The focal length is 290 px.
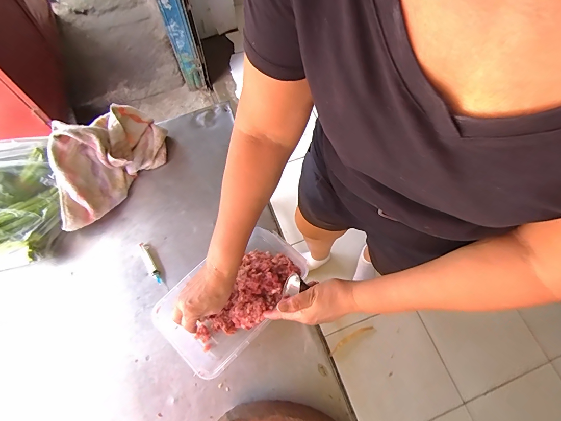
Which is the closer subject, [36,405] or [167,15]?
[36,405]

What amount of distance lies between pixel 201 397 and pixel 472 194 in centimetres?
53.8

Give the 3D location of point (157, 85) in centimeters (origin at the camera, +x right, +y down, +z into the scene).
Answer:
(-67.8, -69.0, 159.4)

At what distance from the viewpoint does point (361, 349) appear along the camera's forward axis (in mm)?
1098

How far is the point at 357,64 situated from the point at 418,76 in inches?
1.79

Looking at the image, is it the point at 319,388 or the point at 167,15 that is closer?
the point at 319,388

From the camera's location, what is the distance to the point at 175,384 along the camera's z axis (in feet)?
1.713

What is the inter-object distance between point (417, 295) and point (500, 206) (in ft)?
0.588

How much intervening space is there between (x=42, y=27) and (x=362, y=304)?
2.128 meters

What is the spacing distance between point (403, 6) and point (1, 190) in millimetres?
704

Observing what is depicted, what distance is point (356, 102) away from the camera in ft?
0.759

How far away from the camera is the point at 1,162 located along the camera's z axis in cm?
54.4

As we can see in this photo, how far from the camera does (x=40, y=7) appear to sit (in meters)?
1.495

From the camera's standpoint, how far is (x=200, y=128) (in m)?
0.713

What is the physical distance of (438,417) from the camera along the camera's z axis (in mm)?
1042

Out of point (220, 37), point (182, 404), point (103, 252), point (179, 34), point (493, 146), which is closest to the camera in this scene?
point (493, 146)

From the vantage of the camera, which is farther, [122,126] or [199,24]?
[199,24]

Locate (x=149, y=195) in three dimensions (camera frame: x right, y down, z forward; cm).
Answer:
(-29.2, -3.2, 64.5)

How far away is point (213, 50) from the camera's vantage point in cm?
172.6

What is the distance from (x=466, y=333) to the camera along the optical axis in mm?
1120

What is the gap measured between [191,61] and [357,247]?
1166mm

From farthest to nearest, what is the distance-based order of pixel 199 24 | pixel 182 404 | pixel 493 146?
pixel 199 24, pixel 182 404, pixel 493 146

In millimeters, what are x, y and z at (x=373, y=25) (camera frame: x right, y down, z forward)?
(58, -116, 183)
